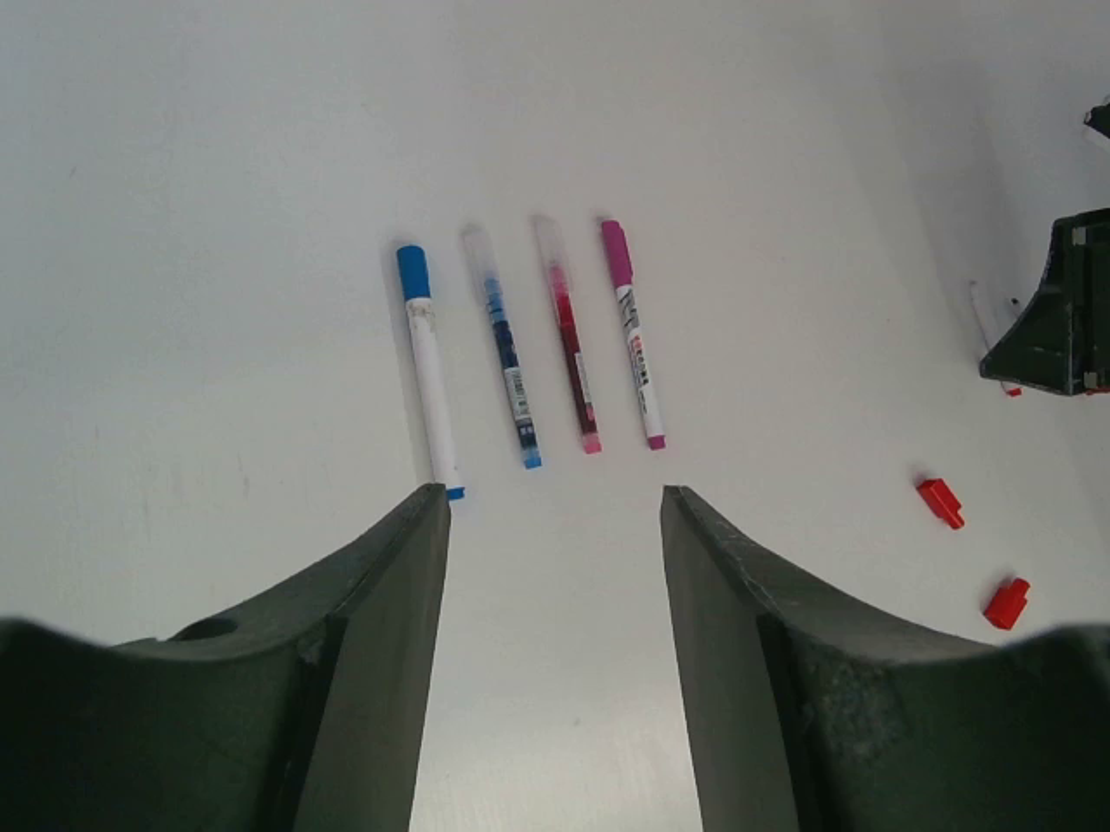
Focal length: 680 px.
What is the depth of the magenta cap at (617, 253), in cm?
42.2
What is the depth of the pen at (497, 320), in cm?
40.4
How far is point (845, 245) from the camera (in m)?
0.452
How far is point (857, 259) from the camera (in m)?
0.452
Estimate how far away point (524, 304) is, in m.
0.398
